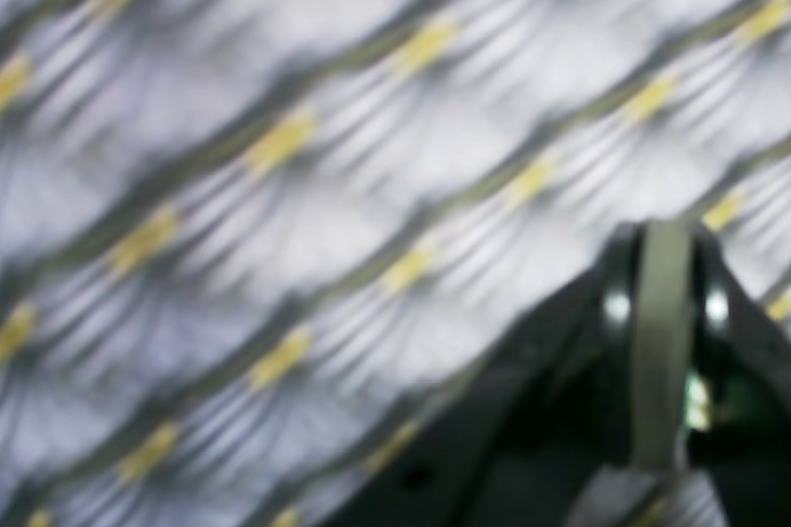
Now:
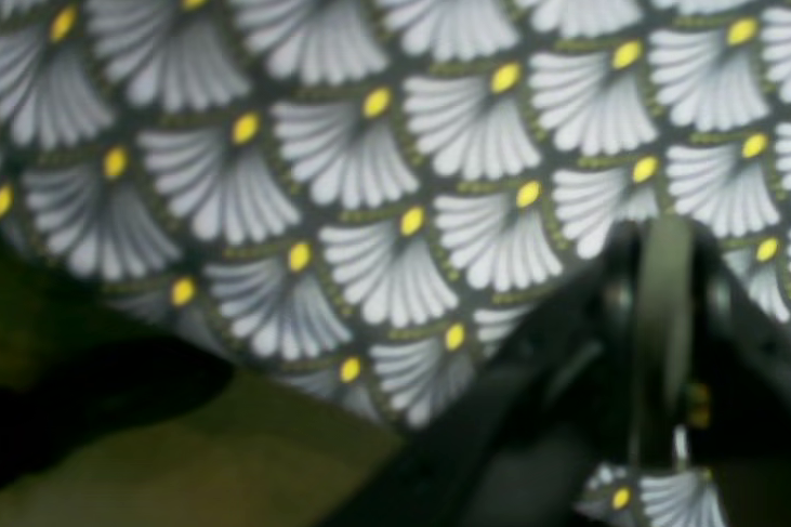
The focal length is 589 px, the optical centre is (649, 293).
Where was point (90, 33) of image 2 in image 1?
out of view
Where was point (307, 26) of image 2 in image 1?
out of view
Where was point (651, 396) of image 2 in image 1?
on the gripper
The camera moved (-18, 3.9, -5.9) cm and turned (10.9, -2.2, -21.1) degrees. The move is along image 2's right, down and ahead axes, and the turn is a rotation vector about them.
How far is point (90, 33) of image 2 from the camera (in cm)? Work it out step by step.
Match in image 1: out of view, so can't triangulate
Depth ≈ 12.1 cm
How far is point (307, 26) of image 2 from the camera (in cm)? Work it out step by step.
Match in image 1: out of view, so can't triangulate
Depth ≈ 12.9 cm
